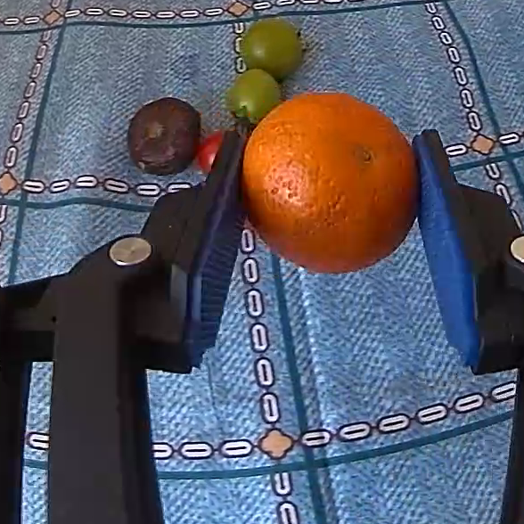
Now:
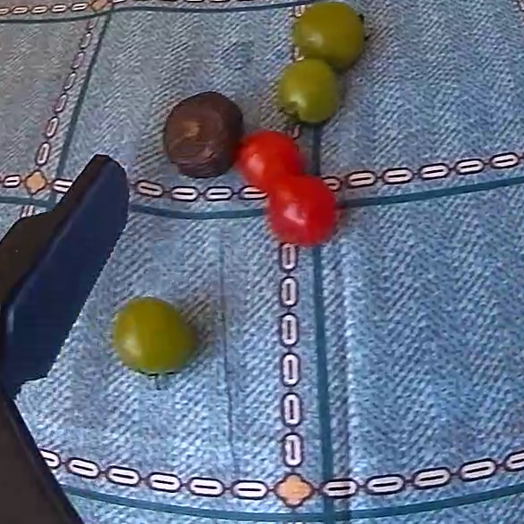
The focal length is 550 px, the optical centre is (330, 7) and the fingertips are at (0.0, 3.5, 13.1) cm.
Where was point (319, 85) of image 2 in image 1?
[264, 92]
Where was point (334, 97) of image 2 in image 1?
[277, 103]
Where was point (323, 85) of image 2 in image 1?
[267, 92]
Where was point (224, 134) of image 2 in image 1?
[186, 135]
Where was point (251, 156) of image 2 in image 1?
[209, 154]
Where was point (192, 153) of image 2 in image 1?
[157, 153]
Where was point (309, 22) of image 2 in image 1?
[254, 37]
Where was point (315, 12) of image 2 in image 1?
[258, 29]
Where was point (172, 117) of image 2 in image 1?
[134, 121]
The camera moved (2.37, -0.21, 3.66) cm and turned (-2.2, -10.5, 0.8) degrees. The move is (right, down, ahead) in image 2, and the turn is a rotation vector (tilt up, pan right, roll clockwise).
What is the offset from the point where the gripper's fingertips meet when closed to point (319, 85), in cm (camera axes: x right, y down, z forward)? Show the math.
Match in image 1: (264, 92)
Lens distortion: small
Corrected for the turn = (264, 92) rotated by (2.2, 10.5, -0.8) degrees = (366, 70)
Shift in x = 366 - 319 = 47 px
Pixels from centre = 366 - 330 = 36 px
Depth = (focal length × move right - pixels from centre × move ahead) / shift = (550 × 2.37 - 36 × 3.66) / 47 = (1303.5 - 131.76) / 47 = 1171.74 / 47 = 24.9 cm
Right of the camera = (x - centre x) × depth / focal length = (319 - 330) × 24.9 / 550 = -0.5 cm
Down from the camera = (y - centre y) × depth / focal length = (85 - 7) × 24.9 / 550 = 3.5 cm
From the fingertips = (right, down, depth) - fingertips = (-0.5, 3.5, 24.9) - (0.0, 3.5, 13.1) = (-0.5, 0.0, 11.8) cm
Would the fingertips close on that exact spot? no
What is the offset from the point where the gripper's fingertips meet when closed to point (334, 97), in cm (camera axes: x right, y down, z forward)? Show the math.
Match in image 1: (277, 103)
Lens distortion: small
Corrected for the turn = (277, 103) rotated by (2.2, 10.5, -0.8) degrees = (379, 81)
Shift in x = 379 - 334 = 45 px
Pixels from centre = 379 - 330 = 49 px
Depth = (focal length × move right - pixels from centre × move ahead) / shift = (550 × 2.37 - 49 × 3.66) / 45 = (1303.5 - 179.34) / 45 = 1124.16 / 45 = 25.0 cm
Right of the camera = (x - centre x) × depth / focal length = (334 - 330) × 25.0 / 550 = 0.2 cm
Down from the camera = (y - centre y) × depth / focal length = (97 - 7) × 25.0 / 550 = 4.1 cm
From the fingertips = (right, down, depth) - fingertips = (0.2, 4.1, 25.0) - (0.0, 3.5, 13.1) = (0.2, 0.6, 11.9) cm
Would the fingertips close on that exact spot? no
